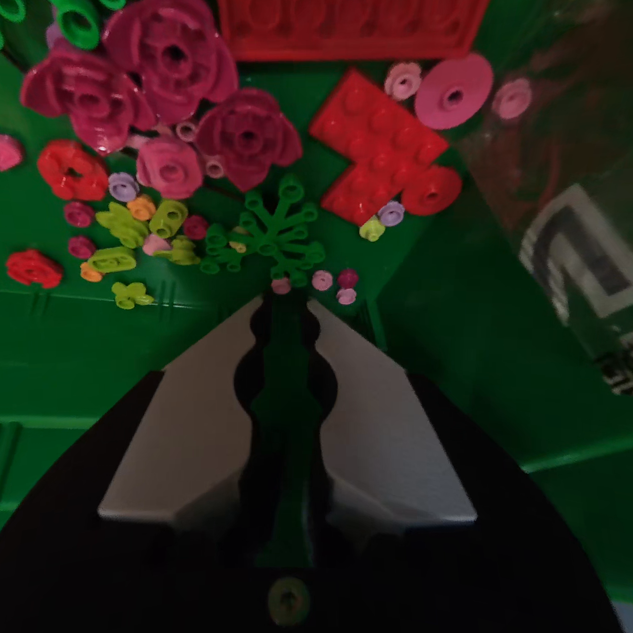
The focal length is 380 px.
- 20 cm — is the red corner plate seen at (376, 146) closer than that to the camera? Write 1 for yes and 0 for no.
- 1
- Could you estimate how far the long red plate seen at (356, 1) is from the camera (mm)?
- 73 mm
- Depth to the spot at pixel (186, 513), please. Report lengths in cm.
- 6.0 cm
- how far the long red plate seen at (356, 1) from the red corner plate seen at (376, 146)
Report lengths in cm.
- 3.0 cm
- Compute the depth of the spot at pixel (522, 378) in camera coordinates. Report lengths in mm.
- 91 mm
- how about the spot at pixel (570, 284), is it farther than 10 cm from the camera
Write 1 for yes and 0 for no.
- 0
